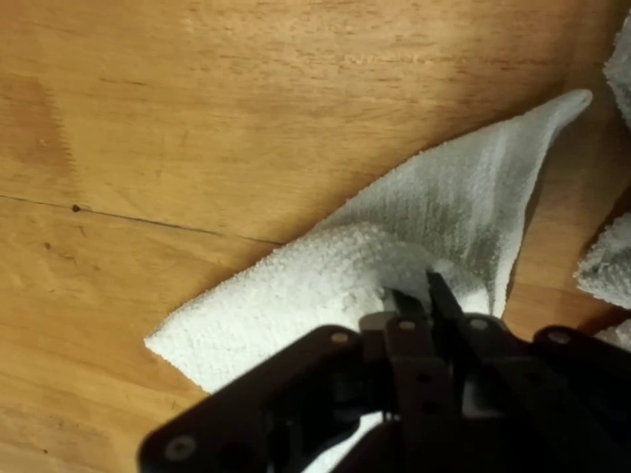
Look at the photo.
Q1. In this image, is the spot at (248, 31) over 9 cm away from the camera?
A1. Yep.

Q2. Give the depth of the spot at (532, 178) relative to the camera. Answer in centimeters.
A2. ~17 cm.

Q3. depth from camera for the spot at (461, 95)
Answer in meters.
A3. ~0.18 m.

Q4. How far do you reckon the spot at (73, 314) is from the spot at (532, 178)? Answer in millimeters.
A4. ~317 mm.

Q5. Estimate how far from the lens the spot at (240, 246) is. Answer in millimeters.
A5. ~262 mm.

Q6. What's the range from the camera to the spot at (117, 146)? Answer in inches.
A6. ~10 in.

